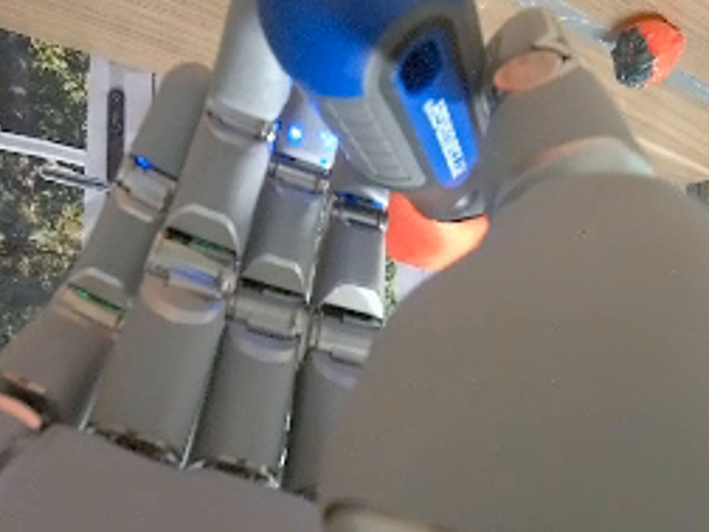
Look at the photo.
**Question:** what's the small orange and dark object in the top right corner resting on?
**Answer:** the wooden surface

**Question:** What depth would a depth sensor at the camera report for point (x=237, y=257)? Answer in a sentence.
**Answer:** It's roughly 4.6 in from the lens.

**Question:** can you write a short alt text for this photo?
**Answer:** a grey robot hand over a wooden surface, with a blue and grey object by its fingers.

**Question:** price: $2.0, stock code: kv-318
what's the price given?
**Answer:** $2.0

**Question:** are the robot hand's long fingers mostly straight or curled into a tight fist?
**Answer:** mostly straight

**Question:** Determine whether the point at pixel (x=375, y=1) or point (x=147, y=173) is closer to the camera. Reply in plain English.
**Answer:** The point at pixel (x=375, y=1), by the look of it.

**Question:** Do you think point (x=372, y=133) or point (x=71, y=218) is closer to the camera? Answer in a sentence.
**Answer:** Point (x=372, y=133) is closest.

